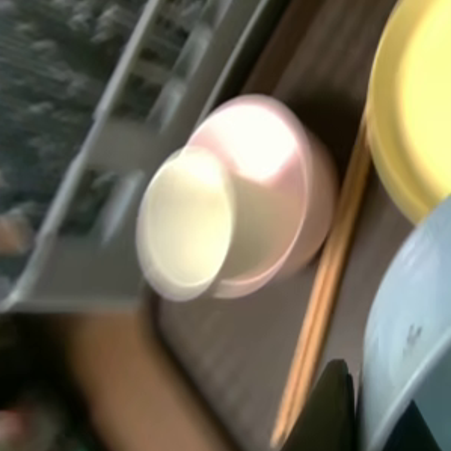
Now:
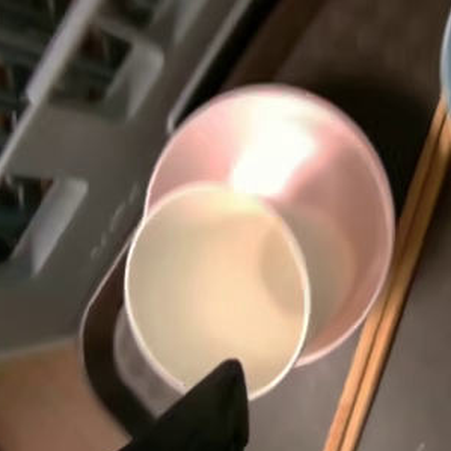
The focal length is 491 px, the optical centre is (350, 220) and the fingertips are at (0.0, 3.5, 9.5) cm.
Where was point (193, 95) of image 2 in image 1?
[207, 113]
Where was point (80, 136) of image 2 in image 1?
[131, 143]
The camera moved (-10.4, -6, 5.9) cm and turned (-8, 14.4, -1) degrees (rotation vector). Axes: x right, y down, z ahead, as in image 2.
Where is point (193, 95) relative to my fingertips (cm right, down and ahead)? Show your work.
Match in image 1: (207, 113)
Lens distortion: small
With the camera's turn undone = (207, 113) rotated by (8, -14.4, 1) degrees = (51, 16)
Shift in x = 51 - 193 = -142 px
Pixels from centre = 51 - 350 = -299 px
Depth = (focal length * move right - pixels from centre * move ahead) / shift = (491 * (-10.4) - (-299) * 5.9) / (-142) = (-5106.4 - (-1764.1)) / (-142) = -3342.3 / (-142) = 23.5 cm
Right of the camera = (x - centre x) * depth / focal length = (193 - 350) * 23.5 / 491 = -7.5 cm
Down from the camera = (y - centre y) * depth / focal length = (95 - 220) * 23.5 / 491 = -6.0 cm
From the fingertips = (right, down, depth) - fingertips = (-7.5, -6.0, 23.5) - (0.0, 3.5, 9.5) = (-7.5, -9.5, 14.0) cm
Between the fingers? no
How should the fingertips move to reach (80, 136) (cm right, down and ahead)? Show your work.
Match in image 1: (131, 143)
Lens distortion: small
With the camera's turn undone = (131, 143) rotated by (8, -14.4, 1) degrees = (-50, 45)
Shift in x = -50 - 80 = -130 px
Pixels from centre = -50 - 350 = -400 px
Depth = (focal length * move right - pixels from centre * move ahead) / shift = (491 * (-10.4) - (-400) * 5.9) / (-130) = (-5106.4 - (-2360)) / (-130) = -2746.4 / (-130) = 21.1 cm
Right of the camera = (x - centre x) * depth / focal length = (80 - 350) * 21.1 / 491 = -11.6 cm
Down from the camera = (y - centre y) * depth / focal length = (136 - 220) * 21.1 / 491 = -3.6 cm
From the fingertips = (right, down, depth) - fingertips = (-11.6, -3.6, 21.1) - (0.0, 3.5, 9.5) = (-11.6, -7.1, 11.6) cm
Between the fingers? no
